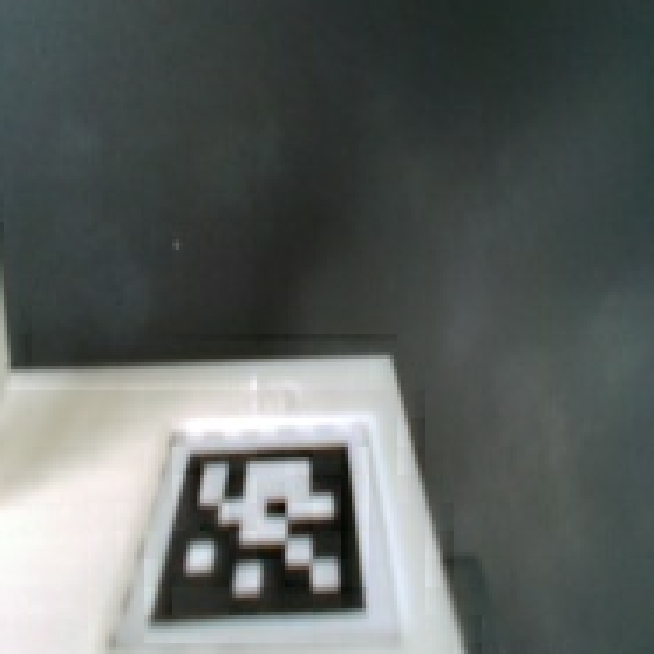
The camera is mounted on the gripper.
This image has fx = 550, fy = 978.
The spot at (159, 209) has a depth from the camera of 4.4 in.
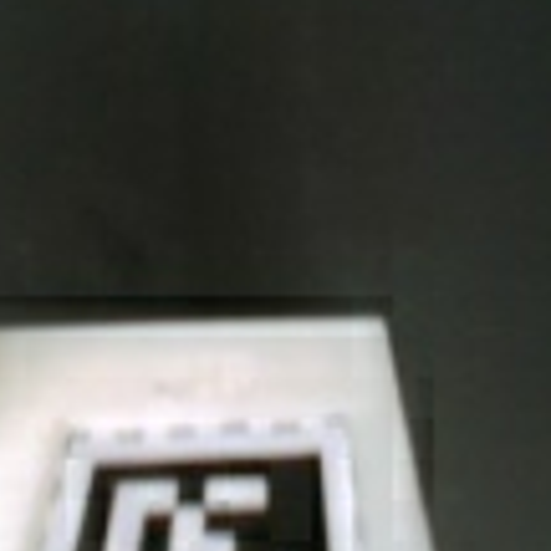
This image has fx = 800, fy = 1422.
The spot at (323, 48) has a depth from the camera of 5.5 in.
